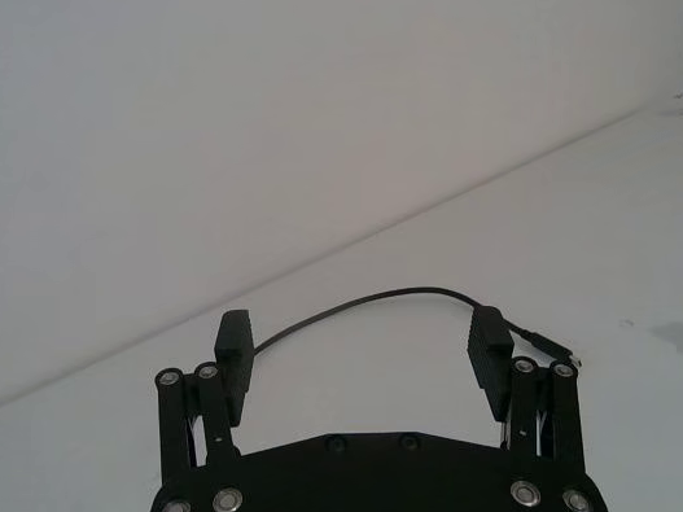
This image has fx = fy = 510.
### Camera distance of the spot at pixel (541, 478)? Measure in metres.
0.104 metres.

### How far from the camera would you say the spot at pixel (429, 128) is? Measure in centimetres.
54.3 centimetres.

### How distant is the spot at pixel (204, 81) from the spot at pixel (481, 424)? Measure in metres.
0.324 metres.

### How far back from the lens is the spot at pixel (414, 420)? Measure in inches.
13.2 inches.

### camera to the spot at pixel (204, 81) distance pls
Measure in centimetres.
40.3 centimetres.

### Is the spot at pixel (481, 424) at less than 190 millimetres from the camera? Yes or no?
No.

